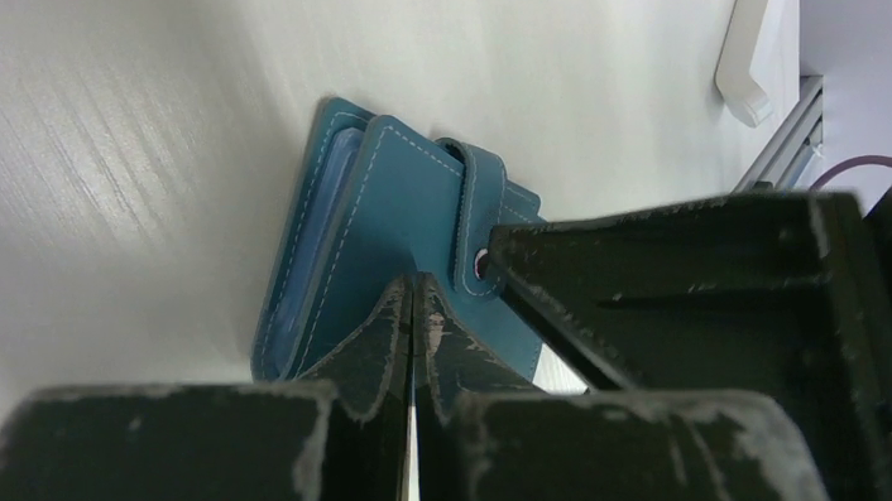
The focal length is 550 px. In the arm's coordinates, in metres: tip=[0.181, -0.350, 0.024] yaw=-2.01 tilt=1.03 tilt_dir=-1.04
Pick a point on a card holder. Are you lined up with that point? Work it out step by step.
Card holder: at (398, 208)
Where the gripper would land if lowered vertically: (370, 275)
Offset right in the image ~ -0.004 m
Offset up in the image ~ 0.021 m
Image right, in the arm's axes = (cos(yaw), sin(yaw)) = (cos(-2.01), sin(-2.01)) = (-0.425, -0.905)
Image up, in the arm's axes = (-sin(yaw), cos(yaw)) = (0.905, -0.425)
Move = offset right * image right + offset up * image up = -0.004 * (-0.425, -0.905) + 0.021 * (0.905, -0.425) = (0.021, -0.005) m
Target = tip + move = (0.181, -0.350) + (0.021, -0.005) = (0.202, -0.355) m
Distance to move = sqrt(0.021**2 + (-0.005)**2) = 0.022 m
Lined up (within 0.02 m)? 0.022 >= 0.02, so no
